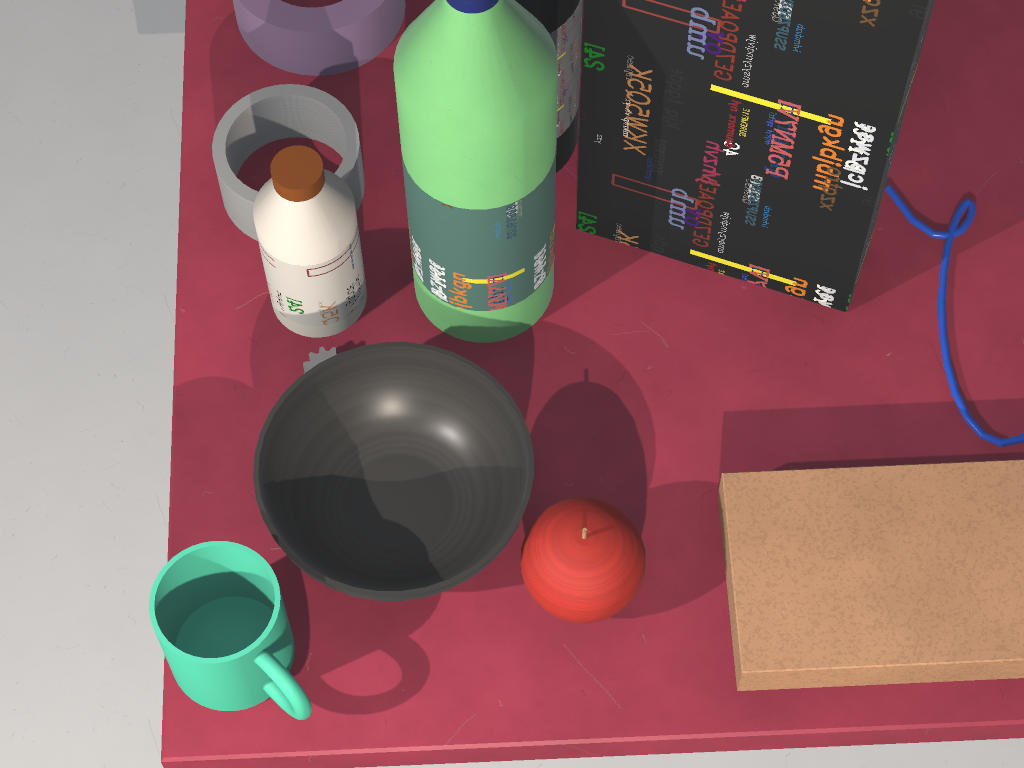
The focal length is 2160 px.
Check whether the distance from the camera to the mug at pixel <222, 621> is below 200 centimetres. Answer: yes
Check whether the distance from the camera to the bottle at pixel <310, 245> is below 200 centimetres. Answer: yes
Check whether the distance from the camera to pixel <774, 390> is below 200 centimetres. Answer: yes
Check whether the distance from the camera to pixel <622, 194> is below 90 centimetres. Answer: no
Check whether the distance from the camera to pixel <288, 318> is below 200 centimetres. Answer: yes
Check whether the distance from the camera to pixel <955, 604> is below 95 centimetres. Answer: no
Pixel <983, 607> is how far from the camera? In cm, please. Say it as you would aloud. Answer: one hundred twenty-three centimetres
